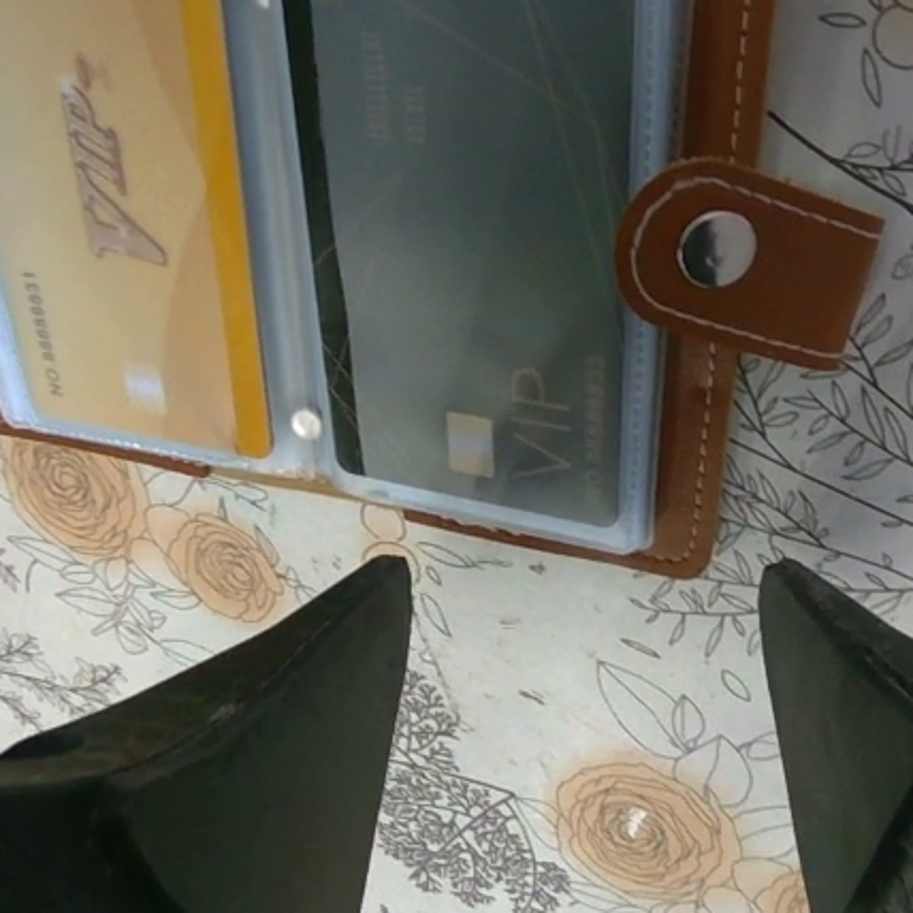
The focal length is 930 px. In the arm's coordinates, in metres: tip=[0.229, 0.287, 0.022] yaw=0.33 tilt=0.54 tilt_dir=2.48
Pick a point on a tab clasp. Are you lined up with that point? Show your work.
Tab clasp: pixel (743, 261)
Spot straight below the gripper: (594, 564)
Gap right in the picture: about 0.024 m
Gap up in the picture: about 0.055 m
Picture right, in the arm's axes = (cos(yaw), sin(yaw)) = (cos(0.33), sin(0.33)) = (0.946, 0.324)
Picture up, in the arm's axes = (-sin(yaw), cos(yaw)) = (-0.324, 0.946)
Move = gap right * picture right + gap up * picture up = 0.024 * (0.946, 0.324) + 0.055 * (-0.324, 0.946) = (0.005, 0.060) m
New position = tip + move = (0.229, 0.287) + (0.005, 0.060) = (0.234, 0.347) m
Length of the move = sqrt(0.005^2 + 0.060^2) = 0.060 m
Lined up (within 0.02 m)? 0.060 >= 0.02, so no
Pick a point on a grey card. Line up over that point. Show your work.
Grey card: pixel (474, 222)
Spot straight below the gripper: (594, 564)
Gap right in the picture: about -0.018 m
Gap up in the picture: about 0.056 m
Picture right, in the arm's axes = (cos(yaw), sin(yaw)) = (cos(0.33), sin(0.33)) = (0.946, 0.324)
Picture up, in the arm's axes = (-sin(yaw), cos(yaw)) = (-0.324, 0.946)
Move = gap right * picture right + gap up * picture up = -0.018 * (0.946, 0.324) + 0.056 * (-0.324, 0.946) = (-0.035, 0.047) m
New position = tip + move = (0.229, 0.287) + (-0.035, 0.047) = (0.194, 0.334) m
Length of the move = sqrt((-0.035)^2 + 0.047^2) = 0.059 m
Already lined up (within 0.02 m)? 0.059 >= 0.02, so no
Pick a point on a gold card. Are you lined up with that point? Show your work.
Gold card: pixel (101, 178)
Spot straight below the gripper: (594, 564)
Gap right in the picture: about -0.086 m
Gap up in the picture: about 0.060 m
Picture right, in the arm's axes = (cos(yaw), sin(yaw)) = (cos(0.33), sin(0.33)) = (0.946, 0.324)
Picture up, in the arm's axes = (-sin(yaw), cos(yaw)) = (-0.324, 0.946)
Move = gap right * picture right + gap up * picture up = -0.086 * (0.946, 0.324) + 0.060 * (-0.324, 0.946) = (-0.101, 0.029) m
New position = tip + move = (0.229, 0.287) + (-0.101, 0.029) = (0.128, 0.316) m
Length of the move = sqrt((-0.101)^2 + 0.029^2) = 0.105 m
Lined up (within 0.02 m)? 0.105 >= 0.02, so no
